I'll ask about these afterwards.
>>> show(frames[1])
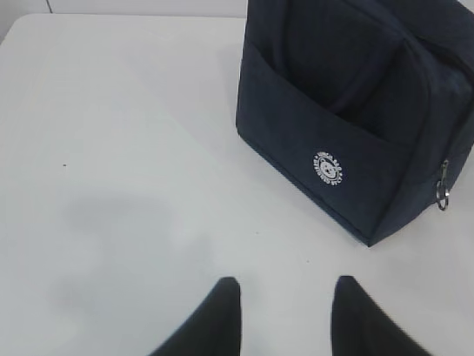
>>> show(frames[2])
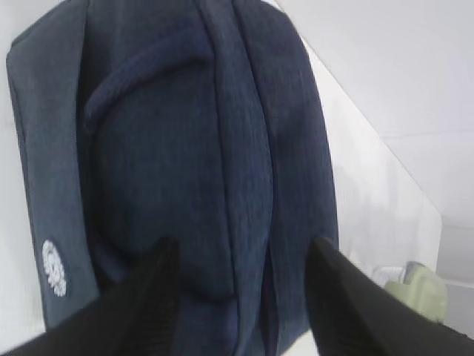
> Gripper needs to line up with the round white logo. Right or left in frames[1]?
right
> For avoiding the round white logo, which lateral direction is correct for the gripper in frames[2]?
right
